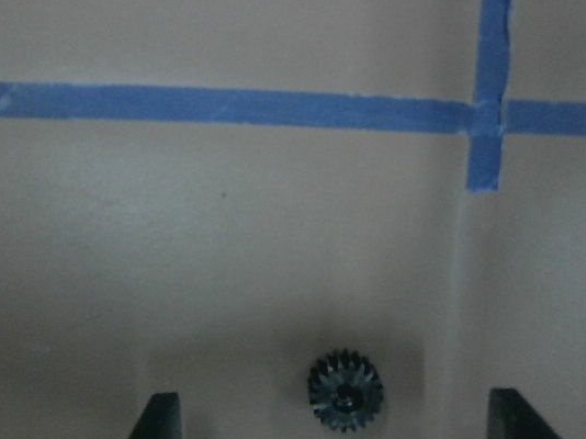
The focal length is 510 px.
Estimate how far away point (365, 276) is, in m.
0.155
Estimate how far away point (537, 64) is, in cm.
15.0
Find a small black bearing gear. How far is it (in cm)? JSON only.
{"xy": [346, 390], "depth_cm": 15.5}
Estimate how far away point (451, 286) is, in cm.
15.6
